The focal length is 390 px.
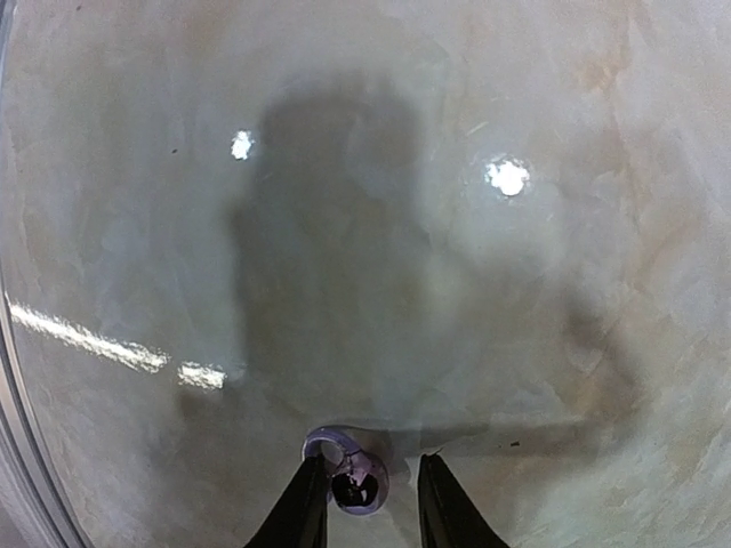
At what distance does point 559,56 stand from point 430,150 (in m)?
0.04

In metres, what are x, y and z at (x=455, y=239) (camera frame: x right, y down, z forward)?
(0.020, -0.008, 0.087)

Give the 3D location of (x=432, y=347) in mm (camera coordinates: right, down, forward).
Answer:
(16, 18, 94)

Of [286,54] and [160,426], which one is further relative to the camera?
[160,426]

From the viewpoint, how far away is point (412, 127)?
82 mm

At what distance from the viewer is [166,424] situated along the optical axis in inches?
4.54

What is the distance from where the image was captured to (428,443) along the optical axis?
10.1 cm

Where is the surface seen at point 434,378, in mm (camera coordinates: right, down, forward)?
(17, 27, 96)

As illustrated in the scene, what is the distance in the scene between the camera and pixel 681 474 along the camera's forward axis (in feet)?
0.30

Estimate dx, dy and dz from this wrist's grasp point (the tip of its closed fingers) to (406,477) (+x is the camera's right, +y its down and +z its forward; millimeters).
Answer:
(10, 9, 12)

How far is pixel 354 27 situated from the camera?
0.08 meters

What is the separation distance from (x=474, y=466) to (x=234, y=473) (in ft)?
0.26

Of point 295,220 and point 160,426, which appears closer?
point 295,220

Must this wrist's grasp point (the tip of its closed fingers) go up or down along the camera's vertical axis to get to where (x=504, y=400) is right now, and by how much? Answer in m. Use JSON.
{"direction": "up", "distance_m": 0.019}

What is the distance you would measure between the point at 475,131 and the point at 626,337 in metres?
0.07

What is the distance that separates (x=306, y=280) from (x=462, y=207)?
41mm

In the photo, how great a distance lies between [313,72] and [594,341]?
9.6 cm

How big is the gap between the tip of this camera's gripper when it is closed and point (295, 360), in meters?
0.04

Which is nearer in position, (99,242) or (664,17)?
(664,17)

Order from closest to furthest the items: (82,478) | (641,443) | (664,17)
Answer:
1. (664,17)
2. (641,443)
3. (82,478)

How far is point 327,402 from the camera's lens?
102 millimetres

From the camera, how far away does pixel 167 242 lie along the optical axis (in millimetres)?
98

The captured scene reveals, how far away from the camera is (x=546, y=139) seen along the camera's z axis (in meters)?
0.08

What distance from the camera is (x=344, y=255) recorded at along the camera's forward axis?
0.300ft

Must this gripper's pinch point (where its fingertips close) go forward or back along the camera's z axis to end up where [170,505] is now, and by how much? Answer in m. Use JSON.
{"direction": "forward", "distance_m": 0.035}

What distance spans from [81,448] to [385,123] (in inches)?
7.13

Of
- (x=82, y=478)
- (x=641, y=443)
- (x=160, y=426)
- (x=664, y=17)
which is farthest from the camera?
(x=82, y=478)
